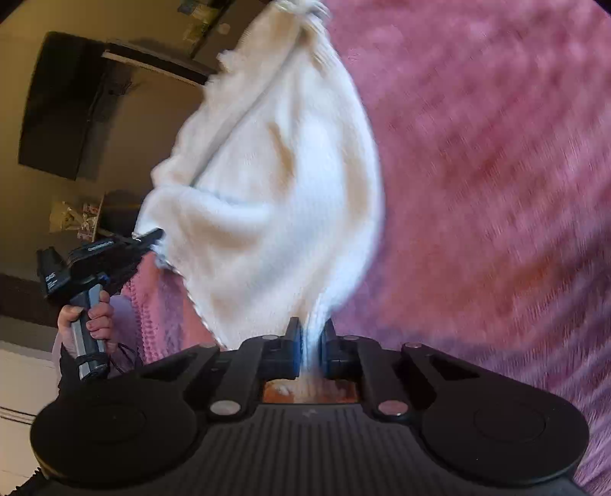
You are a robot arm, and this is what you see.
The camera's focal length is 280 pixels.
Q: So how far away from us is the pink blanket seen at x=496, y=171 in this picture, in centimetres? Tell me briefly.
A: Looking through the camera, the pink blanket seen at x=496, y=171 is about 10.4 centimetres away.
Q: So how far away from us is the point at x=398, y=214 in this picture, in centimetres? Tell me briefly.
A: Looking through the camera, the point at x=398, y=214 is about 14.0 centimetres away.
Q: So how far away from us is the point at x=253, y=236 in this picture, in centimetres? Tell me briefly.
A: Looking through the camera, the point at x=253, y=236 is about 20.4 centimetres away.
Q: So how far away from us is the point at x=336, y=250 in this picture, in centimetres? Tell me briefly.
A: Looking through the camera, the point at x=336, y=250 is about 14.9 centimetres away.
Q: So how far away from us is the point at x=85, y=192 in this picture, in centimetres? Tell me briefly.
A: Looking through the camera, the point at x=85, y=192 is about 163.5 centimetres away.
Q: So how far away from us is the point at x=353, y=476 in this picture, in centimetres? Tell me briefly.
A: Looking through the camera, the point at x=353, y=476 is about 3.8 centimetres away.
